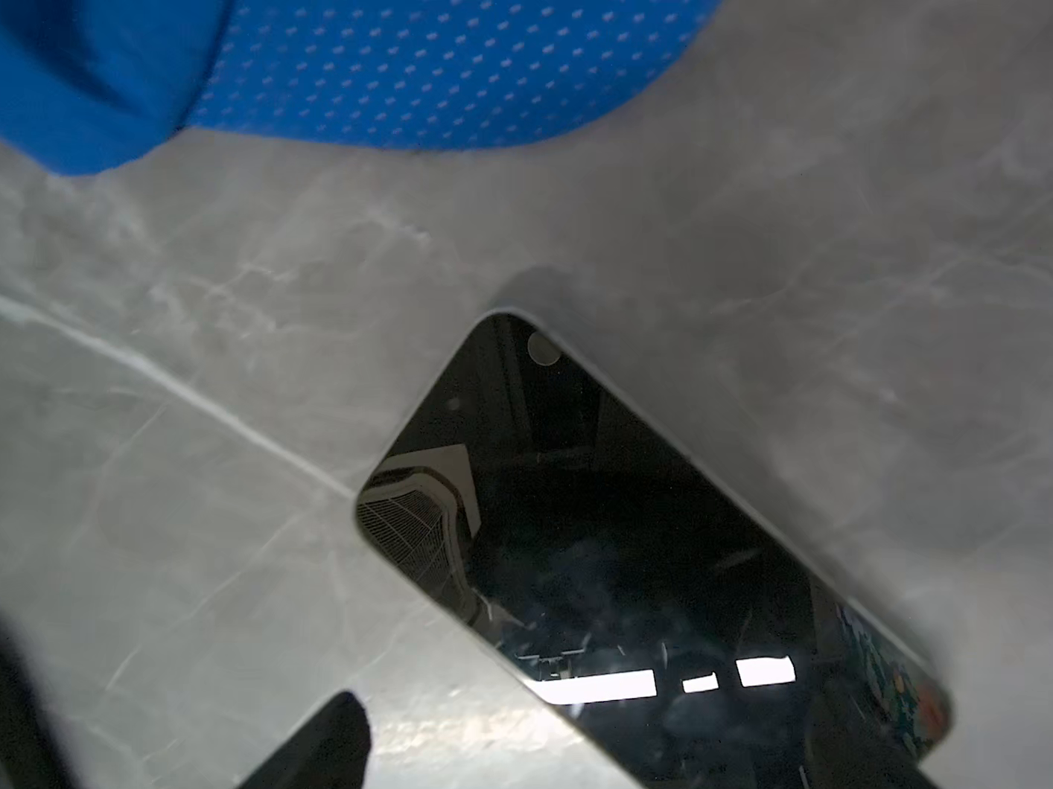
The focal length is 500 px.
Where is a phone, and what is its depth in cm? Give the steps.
Pixel: (530, 504)
Edges: (552, 707), (734, 503)
Apparent span = √((734 - 552)² + (707 - 503)²) = 273 px
Actual span ≈ 7.1 cm
Distance from the camera = focal length · actual span / apparent span = 500 · 7.1 / 273 = 13.0 cm
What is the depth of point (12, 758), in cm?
15.2
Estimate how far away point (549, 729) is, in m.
0.138
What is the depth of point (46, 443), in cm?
14.5
